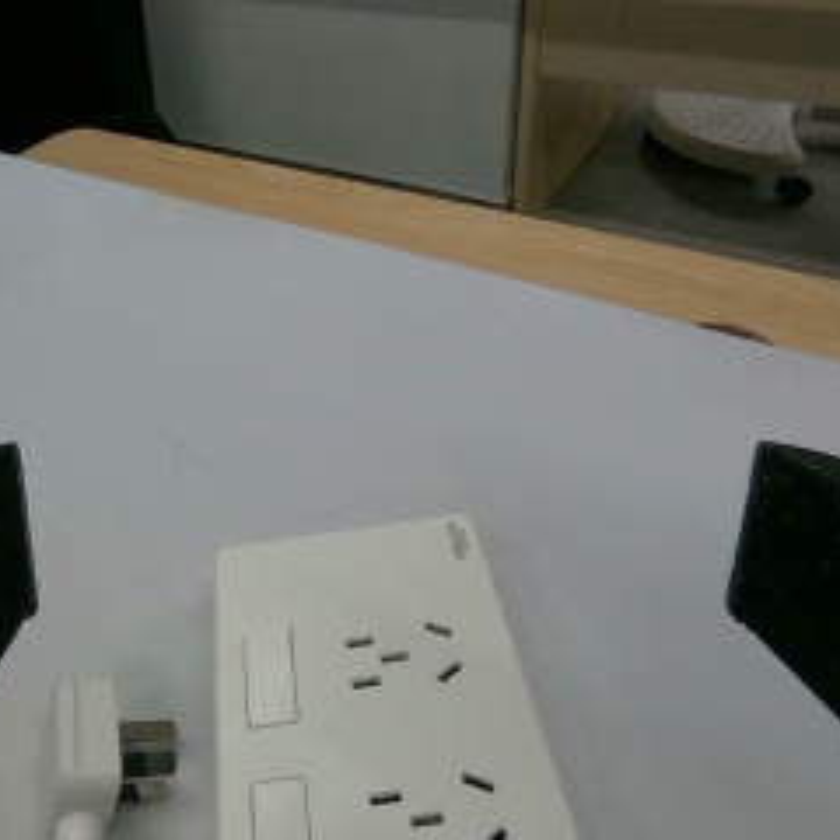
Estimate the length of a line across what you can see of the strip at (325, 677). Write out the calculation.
Real size: about 8.5 cm
Opposite edges: (215, 677), (523, 677)
Size in the image = 523 - 215 = 308 px
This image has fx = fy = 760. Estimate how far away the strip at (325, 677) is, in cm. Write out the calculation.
Distance = focal length * real size / size in the image = 760 * 8.5 / 308 = 21.0 cm
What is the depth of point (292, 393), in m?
0.339
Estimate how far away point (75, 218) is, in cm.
48.8
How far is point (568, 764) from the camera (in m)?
0.211
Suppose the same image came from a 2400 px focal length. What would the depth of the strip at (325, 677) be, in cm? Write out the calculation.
Distance = focal length * real size / size in the image = 2400 * 8.5 / 308 = 66.2 cm
